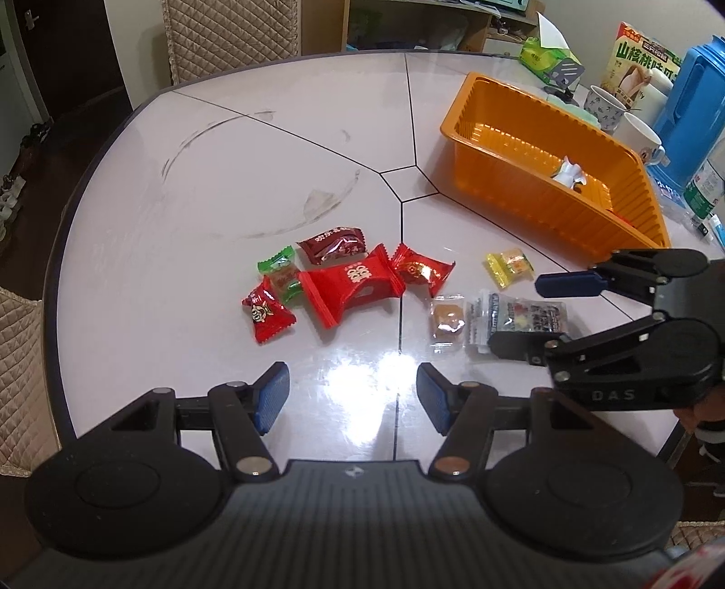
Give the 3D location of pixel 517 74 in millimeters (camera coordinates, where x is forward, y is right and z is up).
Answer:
(563, 354, 457)

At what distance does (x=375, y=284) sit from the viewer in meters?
0.226

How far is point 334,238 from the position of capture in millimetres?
259

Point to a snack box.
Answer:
(644, 59)

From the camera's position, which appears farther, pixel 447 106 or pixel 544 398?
pixel 447 106

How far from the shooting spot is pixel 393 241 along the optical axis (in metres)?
0.281

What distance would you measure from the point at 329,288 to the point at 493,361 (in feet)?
0.431

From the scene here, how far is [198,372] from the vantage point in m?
0.210

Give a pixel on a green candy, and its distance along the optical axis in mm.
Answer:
(281, 272), 238 mm

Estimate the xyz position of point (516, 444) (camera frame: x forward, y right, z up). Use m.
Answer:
(0.191, 0.110, -0.107)

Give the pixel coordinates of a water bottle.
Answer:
(703, 190)

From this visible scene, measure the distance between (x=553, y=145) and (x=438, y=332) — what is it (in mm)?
340

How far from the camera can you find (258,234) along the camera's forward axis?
0.902 feet

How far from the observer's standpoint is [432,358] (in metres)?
0.229

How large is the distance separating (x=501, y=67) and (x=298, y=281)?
68.5 cm

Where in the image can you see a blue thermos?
(689, 91)

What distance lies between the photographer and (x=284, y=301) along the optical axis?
0.234 m

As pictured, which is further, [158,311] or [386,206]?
[386,206]

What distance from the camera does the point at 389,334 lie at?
237 millimetres

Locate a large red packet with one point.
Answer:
(349, 288)

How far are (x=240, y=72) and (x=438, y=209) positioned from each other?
41.2 centimetres

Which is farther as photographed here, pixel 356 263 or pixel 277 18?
pixel 277 18

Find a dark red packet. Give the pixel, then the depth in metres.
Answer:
[333, 245], 0.254 metres
